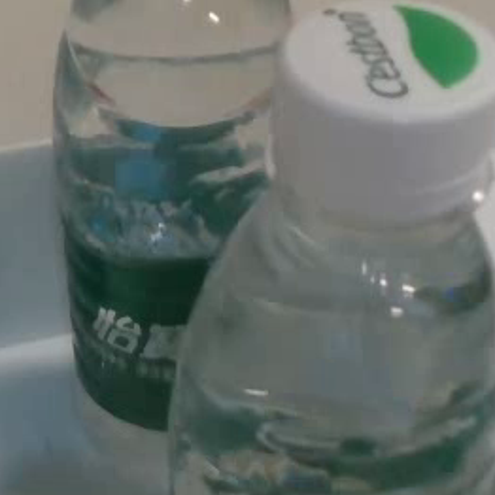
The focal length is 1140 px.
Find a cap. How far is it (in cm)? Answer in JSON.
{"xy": [390, 87], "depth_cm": 15.1}
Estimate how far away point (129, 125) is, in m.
0.248
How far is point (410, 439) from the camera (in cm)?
18.0
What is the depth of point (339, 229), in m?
0.167
